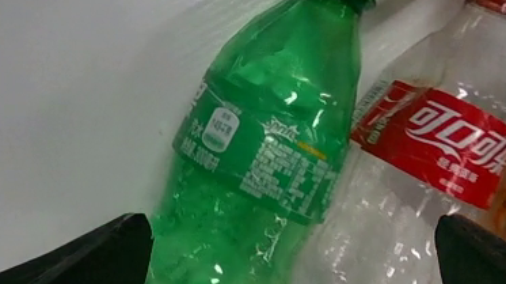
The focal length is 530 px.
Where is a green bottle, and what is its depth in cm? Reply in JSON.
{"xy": [261, 186], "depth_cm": 16.9}
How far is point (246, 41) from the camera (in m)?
0.181
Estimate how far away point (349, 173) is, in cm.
20.3
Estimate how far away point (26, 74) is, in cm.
20.0
